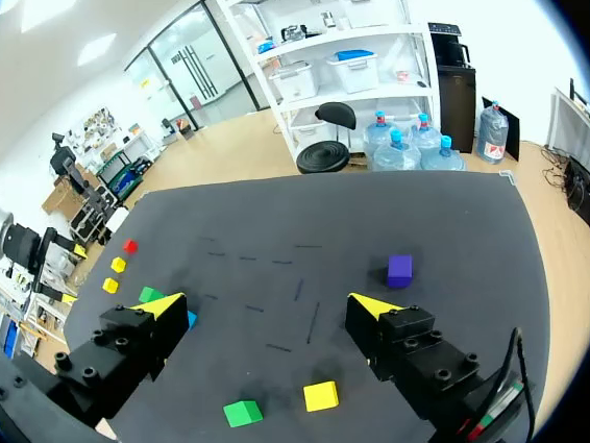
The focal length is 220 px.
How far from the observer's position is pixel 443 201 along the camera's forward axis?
313 mm

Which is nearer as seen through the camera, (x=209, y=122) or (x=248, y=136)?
(x=248, y=136)

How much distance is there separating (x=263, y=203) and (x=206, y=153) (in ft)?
8.95

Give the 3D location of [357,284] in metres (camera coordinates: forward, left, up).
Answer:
(0.280, -0.084, -0.084)

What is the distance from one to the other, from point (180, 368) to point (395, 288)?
0.34 m

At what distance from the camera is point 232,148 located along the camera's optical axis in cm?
256.1

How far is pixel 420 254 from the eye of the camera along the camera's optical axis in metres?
0.27

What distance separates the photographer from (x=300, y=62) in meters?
1.27

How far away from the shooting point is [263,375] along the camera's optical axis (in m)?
0.23

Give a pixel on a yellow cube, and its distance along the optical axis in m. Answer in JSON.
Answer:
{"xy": [320, 396], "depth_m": 0.173}

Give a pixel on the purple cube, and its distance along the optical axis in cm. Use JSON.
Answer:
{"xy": [400, 270], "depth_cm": 23.9}

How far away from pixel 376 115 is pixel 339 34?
0.53 metres

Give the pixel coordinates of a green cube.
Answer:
[242,413]

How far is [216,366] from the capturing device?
24.9cm

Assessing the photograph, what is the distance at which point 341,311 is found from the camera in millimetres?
262

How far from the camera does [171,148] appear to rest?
12.160ft

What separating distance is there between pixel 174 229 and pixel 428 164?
1079mm

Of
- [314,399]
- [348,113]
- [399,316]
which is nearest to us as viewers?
[399,316]

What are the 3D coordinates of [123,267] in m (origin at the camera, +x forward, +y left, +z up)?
(0.467, 0.472, -0.131)

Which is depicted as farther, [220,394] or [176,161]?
[176,161]
